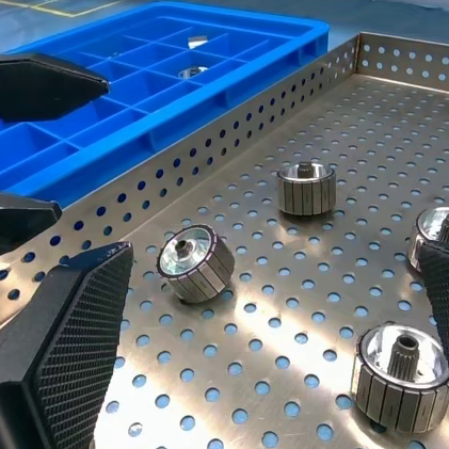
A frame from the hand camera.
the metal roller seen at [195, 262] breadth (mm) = 35
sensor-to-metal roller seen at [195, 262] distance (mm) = 219
